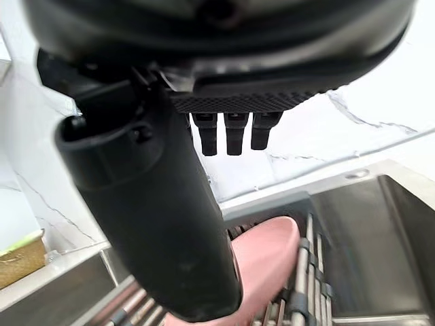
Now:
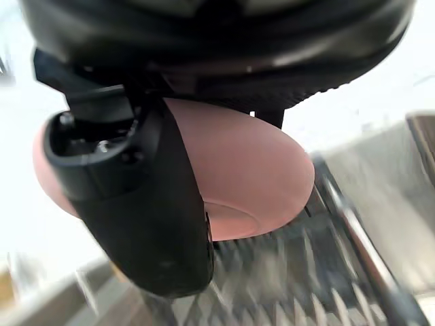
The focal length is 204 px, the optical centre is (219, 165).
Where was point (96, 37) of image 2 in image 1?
on the gripper
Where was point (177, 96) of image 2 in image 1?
on the gripper
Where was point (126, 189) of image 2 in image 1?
on the gripper
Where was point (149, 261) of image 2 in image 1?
on the gripper
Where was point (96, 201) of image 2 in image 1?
on the gripper
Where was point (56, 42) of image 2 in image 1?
on the gripper
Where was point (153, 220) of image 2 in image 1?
on the gripper
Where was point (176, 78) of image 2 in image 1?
on the gripper
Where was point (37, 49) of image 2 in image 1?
on the gripper
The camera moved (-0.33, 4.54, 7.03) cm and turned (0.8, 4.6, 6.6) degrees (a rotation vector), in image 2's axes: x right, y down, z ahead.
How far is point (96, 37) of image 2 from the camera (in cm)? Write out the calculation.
Match in image 1: it moves with the camera, so can't triangulate
Depth ~ 4.5 cm
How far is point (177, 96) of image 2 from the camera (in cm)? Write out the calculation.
Match in image 1: it moves with the camera, so can't triangulate
Depth ~ 6.5 cm
